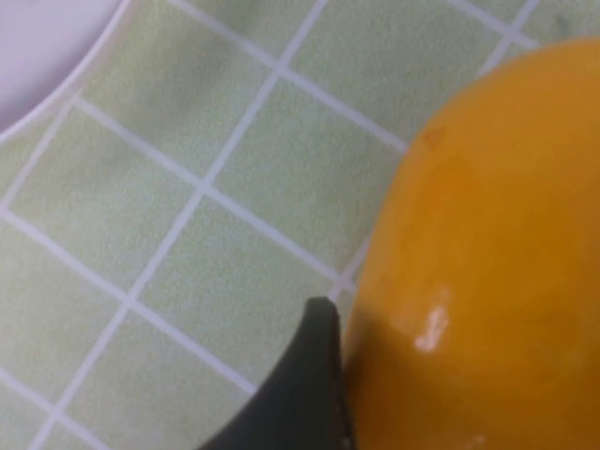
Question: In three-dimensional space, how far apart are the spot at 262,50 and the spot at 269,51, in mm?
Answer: It comes to 2 mm.

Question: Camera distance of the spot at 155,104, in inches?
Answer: It's about 6.6 in away.

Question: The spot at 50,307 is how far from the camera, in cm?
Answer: 17.6 cm.

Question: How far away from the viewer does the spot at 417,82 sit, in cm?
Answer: Close to 15.3 cm.

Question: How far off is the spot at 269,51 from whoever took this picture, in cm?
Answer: Approximately 16.2 cm.

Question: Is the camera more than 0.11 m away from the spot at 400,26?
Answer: yes

